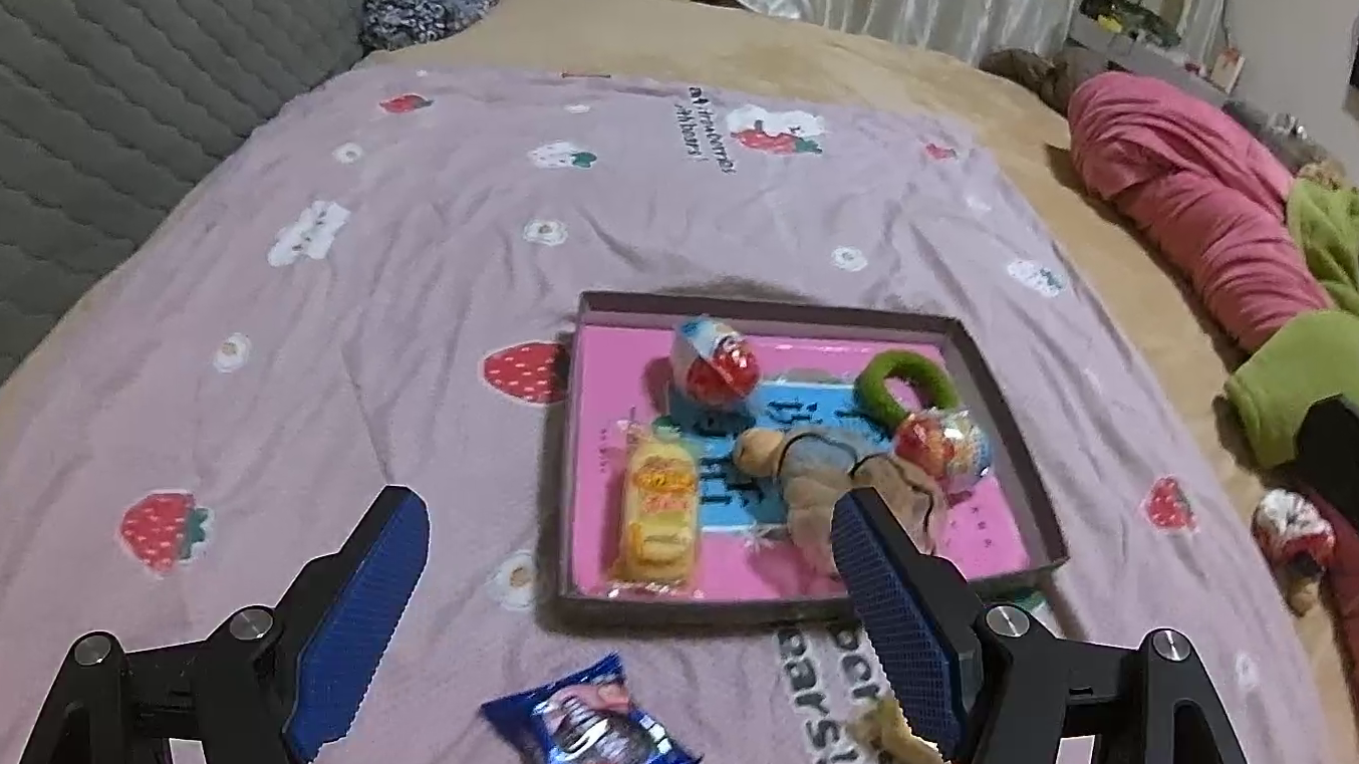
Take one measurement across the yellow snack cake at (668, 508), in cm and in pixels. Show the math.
True size ≈ 4.1 cm
Edges: (620, 503), (698, 512)
Size in the image = √((698 - 620)² + (512 - 503)²) = 79 px
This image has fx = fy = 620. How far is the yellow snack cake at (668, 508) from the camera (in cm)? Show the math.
Depth = focal length × true size / size in the image = 620 × 4.1 / 79 = 32.2 cm
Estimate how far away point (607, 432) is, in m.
0.384
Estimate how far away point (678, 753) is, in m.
0.225
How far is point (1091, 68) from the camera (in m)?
1.164
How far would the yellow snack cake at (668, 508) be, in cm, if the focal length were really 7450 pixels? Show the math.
Depth = focal length × true size / size in the image = 7450 × 4.1 / 79 = 386.6 cm
